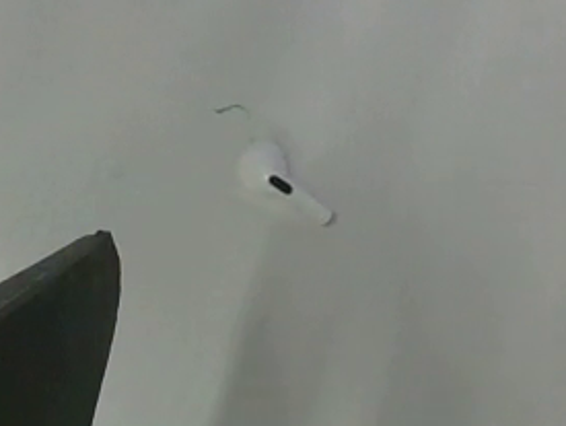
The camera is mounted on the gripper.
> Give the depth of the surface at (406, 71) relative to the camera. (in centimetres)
Maybe 26 centimetres.
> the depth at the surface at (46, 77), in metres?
That's 0.25 metres.
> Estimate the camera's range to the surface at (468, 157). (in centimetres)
It's roughly 25 centimetres from the lens.
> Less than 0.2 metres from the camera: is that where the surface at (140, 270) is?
no
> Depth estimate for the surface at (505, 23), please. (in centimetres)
27 centimetres.
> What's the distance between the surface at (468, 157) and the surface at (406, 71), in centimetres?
Estimated: 3 centimetres.
